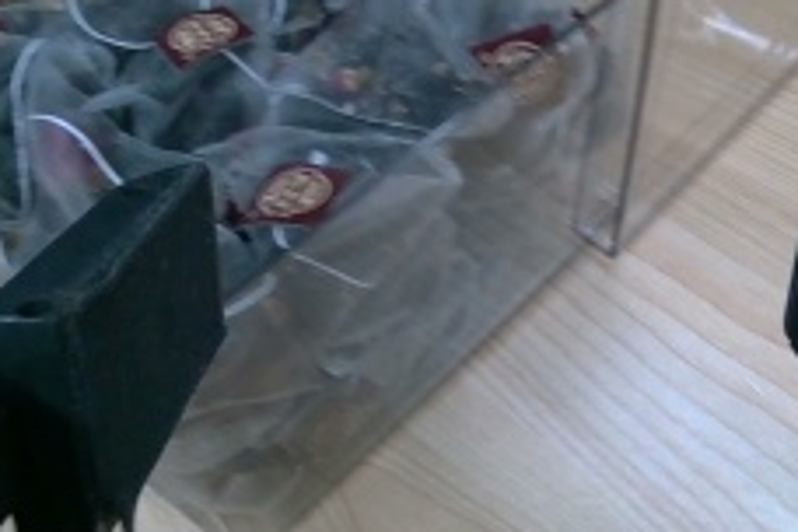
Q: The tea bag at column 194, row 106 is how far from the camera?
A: 177 mm
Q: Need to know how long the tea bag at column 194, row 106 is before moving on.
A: 36 mm
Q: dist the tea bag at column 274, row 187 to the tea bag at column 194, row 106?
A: 32 mm
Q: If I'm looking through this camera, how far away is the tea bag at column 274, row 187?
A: 162 mm
